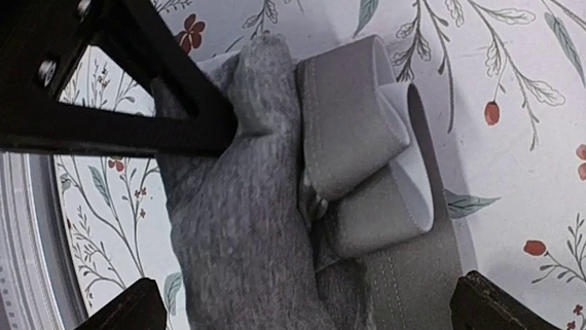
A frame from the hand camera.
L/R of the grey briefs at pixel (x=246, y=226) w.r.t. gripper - left
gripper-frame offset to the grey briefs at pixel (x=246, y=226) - 1.7 cm to the left; 2.3 cm up; 0.7 cm forward
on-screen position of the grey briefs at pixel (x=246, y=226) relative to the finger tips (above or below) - above
